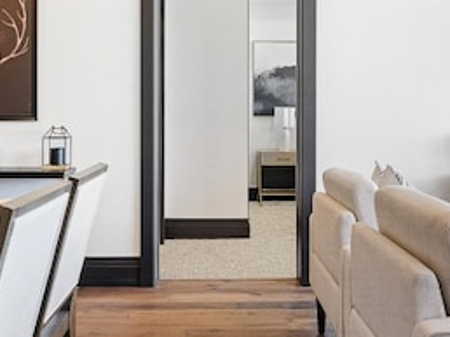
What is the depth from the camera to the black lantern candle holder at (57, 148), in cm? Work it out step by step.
Opposite edges: (56, 125), (56, 166)
Real size across the view ≈ 24.6 cm
Size in the image = 166 - 125 = 41 px
Focal length ≈ 600 px
Distance = focal length · real size / size in the image = 600 · 24.6 / 41 = 360.0 cm
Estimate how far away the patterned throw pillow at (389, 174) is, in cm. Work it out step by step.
Opposite edges: (371, 175), (408, 182)
Real size across the view ≈ 15.5 cm
Size in the image = √((408 - 371)² + (182 - 175)²) = 38 px
Distance = focal length · real size / size in the image = 600 · 15.5 / 38 = 244.7 cm
